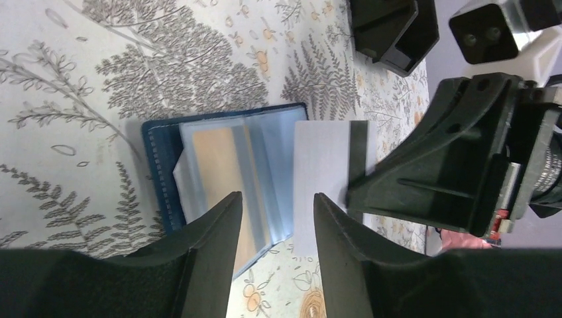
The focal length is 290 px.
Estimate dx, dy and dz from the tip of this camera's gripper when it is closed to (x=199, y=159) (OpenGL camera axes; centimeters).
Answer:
(-4.3, 2.0, -0.5)

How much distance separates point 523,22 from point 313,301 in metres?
0.256

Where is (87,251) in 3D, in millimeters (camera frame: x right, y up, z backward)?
(-88, -40, -127)

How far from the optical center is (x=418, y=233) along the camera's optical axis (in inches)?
19.79

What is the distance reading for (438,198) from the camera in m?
0.184

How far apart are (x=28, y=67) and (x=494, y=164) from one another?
24.3cm

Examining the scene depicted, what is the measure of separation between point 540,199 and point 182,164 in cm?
23.7

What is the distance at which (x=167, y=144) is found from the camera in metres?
0.146

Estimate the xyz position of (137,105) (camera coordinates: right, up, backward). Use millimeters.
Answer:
(-77, 30, -150)

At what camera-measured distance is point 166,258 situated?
0.064 meters

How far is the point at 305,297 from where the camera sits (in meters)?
0.244

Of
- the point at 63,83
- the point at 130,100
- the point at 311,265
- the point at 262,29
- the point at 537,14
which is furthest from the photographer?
the point at 311,265

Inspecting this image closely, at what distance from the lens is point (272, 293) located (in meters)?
0.215

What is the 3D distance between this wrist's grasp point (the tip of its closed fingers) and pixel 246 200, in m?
0.042

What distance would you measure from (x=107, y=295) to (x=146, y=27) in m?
0.159

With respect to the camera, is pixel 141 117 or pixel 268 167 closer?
pixel 141 117

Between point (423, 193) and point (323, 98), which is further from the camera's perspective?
point (323, 98)

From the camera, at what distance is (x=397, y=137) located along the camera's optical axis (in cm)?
46.2

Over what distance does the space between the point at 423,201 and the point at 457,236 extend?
16.00 inches

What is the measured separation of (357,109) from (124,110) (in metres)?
0.276

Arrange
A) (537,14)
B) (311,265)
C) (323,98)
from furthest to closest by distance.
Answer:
(323,98), (311,265), (537,14)

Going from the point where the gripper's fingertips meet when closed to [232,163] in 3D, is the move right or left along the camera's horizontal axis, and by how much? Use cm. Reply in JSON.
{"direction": "left", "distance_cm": 2.9}

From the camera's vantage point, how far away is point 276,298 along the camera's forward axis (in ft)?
0.713

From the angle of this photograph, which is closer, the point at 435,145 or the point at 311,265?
the point at 435,145

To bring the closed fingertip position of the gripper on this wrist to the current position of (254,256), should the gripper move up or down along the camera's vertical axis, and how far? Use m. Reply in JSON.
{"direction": "down", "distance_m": 0.045}

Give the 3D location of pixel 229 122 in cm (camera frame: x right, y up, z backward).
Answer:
(-3.3, 2.5, -17.9)

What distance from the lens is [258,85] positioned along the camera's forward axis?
223 millimetres
